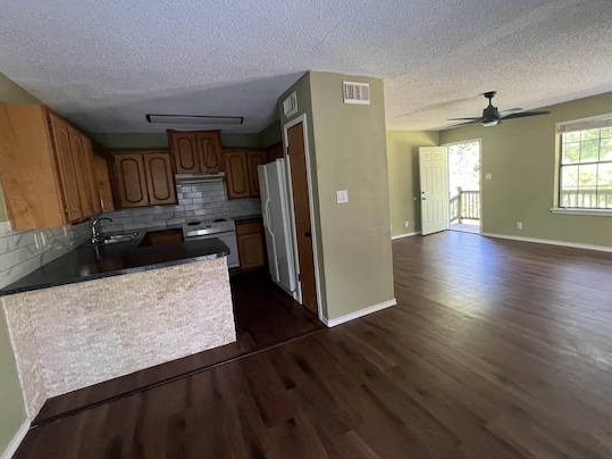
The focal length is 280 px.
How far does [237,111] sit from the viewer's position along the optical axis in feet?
11.8

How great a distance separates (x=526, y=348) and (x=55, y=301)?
3542 mm

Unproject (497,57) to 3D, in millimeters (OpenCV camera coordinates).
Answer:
(1712, -1532, 2351)

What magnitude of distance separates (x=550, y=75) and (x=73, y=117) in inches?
219

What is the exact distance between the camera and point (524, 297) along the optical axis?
9.85 feet

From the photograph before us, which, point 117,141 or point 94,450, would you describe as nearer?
point 94,450

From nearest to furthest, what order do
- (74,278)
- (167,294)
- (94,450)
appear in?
(94,450), (74,278), (167,294)

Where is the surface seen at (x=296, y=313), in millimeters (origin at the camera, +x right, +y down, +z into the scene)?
(-84, 919, 3204)

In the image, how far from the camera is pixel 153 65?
2.18m

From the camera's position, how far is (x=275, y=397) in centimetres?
198

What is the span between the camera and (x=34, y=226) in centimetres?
213

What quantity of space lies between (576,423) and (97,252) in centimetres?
391

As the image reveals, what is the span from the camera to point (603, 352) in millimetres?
2017

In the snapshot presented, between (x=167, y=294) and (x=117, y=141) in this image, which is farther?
(x=117, y=141)

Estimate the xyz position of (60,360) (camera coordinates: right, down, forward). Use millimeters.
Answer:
(-1775, 947, 2214)

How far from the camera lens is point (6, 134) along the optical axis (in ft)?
6.57

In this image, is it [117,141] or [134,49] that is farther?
[117,141]

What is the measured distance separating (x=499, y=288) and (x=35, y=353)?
4.38 meters

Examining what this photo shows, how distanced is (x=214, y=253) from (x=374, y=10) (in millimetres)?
2068

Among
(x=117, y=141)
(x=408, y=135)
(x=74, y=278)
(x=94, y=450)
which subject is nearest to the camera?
(x=94, y=450)

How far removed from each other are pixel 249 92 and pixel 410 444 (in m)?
3.14

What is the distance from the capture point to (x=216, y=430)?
1.77m

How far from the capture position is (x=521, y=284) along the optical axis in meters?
3.33
